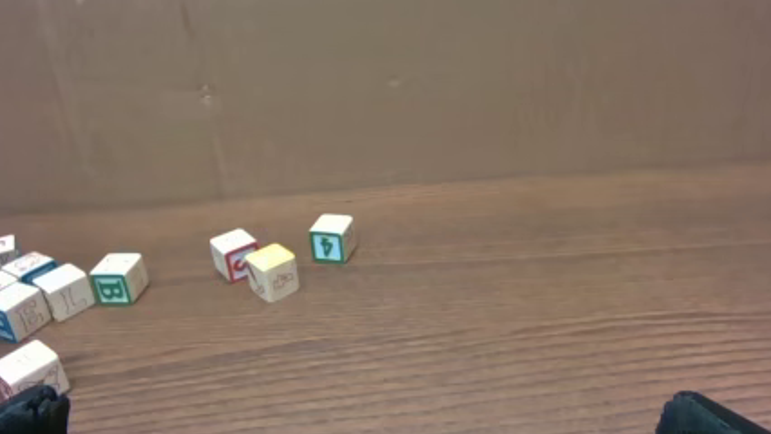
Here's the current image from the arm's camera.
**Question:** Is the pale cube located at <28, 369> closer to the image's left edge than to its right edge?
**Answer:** yes

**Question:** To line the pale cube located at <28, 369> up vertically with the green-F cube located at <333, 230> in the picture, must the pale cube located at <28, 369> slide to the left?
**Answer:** no

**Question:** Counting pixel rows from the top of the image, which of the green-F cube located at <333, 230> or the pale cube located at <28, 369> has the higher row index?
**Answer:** the pale cube

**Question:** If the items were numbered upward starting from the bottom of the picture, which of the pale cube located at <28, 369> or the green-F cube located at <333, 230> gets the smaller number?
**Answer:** the pale cube

